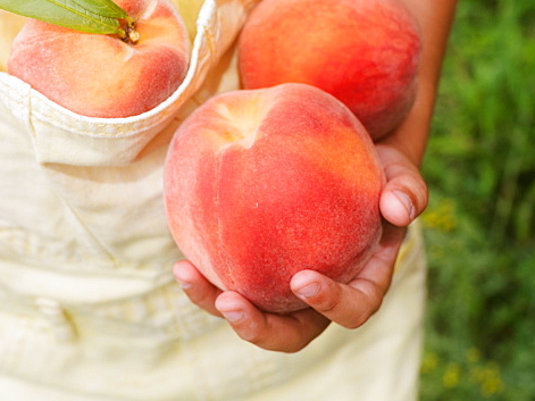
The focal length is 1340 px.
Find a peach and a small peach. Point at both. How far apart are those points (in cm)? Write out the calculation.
Peach: pixel (274, 190), depth ≈ 50.6 cm
Small peach: pixel (335, 46), depth ≈ 54.9 cm
Gap across the image ≈ 6.3 cm
Depth gap = 54.9 − 50.6 = 4.3 cm
Total distance = √(gap across the image² + depth gap²) = √(6.3² + 4.3²) = 7.6 cm
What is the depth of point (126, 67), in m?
0.50
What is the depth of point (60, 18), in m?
0.49
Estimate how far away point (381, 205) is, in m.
0.52
